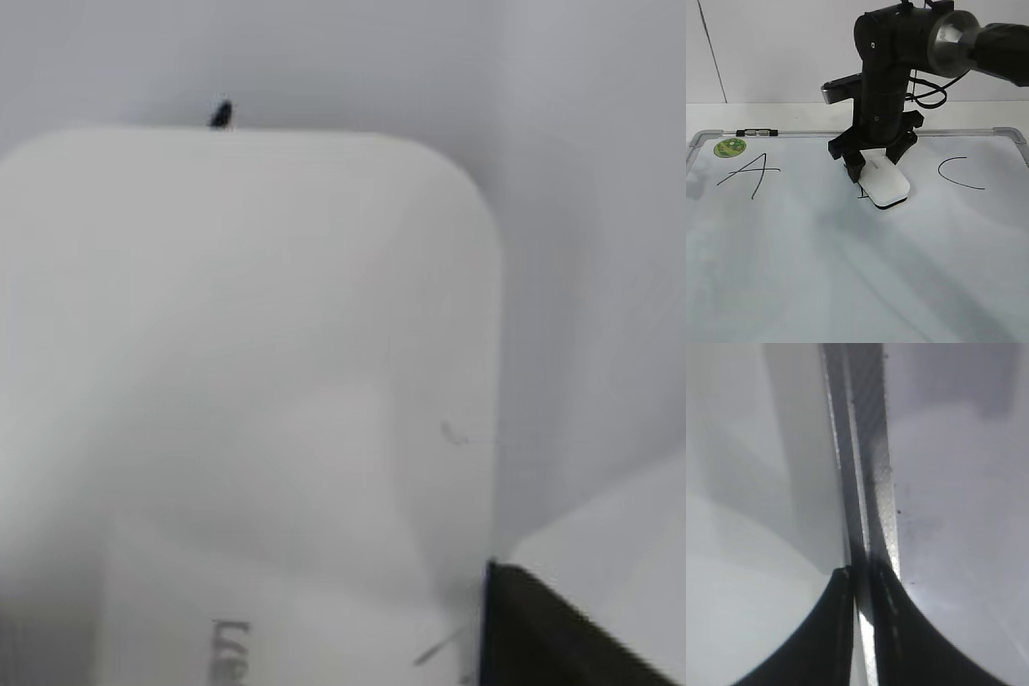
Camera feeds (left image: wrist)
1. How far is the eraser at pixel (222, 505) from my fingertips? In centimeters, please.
Approximately 2.2cm.
